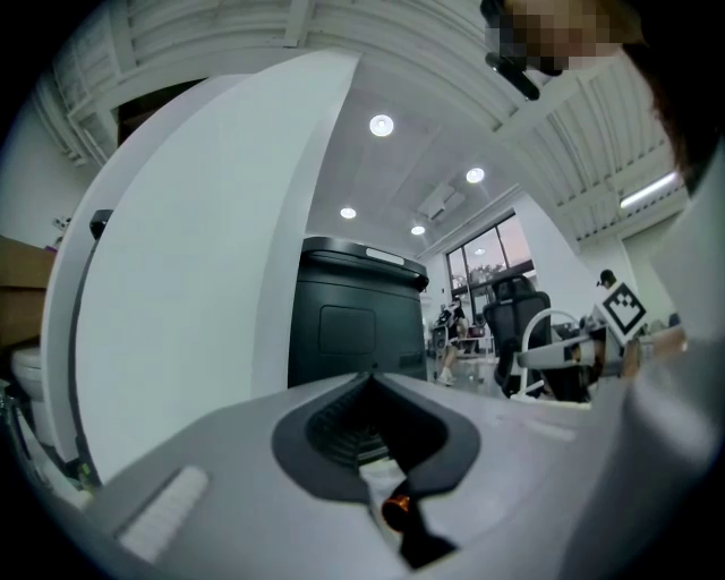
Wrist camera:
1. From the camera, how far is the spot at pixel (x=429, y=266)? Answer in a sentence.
The spot at pixel (x=429, y=266) has a depth from the camera of 7.09 meters.
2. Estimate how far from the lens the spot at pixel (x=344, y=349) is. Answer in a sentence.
From the look of it, the spot at pixel (x=344, y=349) is 0.42 meters from the camera.
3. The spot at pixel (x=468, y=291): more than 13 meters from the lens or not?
No
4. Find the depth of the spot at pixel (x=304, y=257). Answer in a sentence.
The distance from the camera to the spot at pixel (x=304, y=257) is 0.44 meters.
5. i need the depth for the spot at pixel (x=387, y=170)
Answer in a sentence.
From where the picture was taken, the spot at pixel (x=387, y=170) is about 4.25 meters away.
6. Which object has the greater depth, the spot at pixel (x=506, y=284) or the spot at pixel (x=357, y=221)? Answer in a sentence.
Between the spot at pixel (x=357, y=221) and the spot at pixel (x=506, y=284), the one that lies farther from the camera is the spot at pixel (x=357, y=221).
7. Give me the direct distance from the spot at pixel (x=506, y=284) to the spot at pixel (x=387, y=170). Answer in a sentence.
The distance of the spot at pixel (x=506, y=284) from the spot at pixel (x=387, y=170) is about 4.67 meters.
